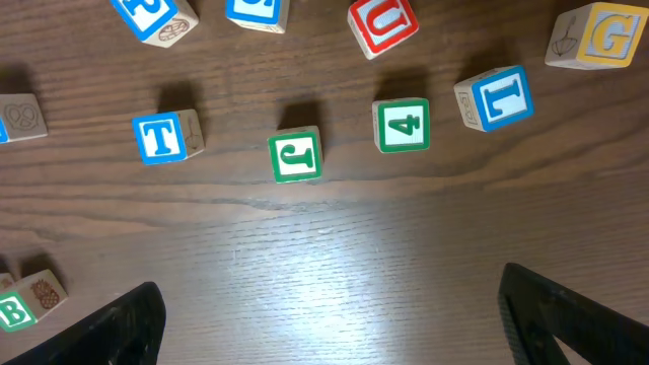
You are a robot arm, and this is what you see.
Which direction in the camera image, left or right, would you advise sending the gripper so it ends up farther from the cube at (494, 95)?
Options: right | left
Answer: left
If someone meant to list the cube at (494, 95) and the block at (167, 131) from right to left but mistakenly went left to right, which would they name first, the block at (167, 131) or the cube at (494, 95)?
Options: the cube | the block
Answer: the block
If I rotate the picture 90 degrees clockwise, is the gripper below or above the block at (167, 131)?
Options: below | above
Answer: below
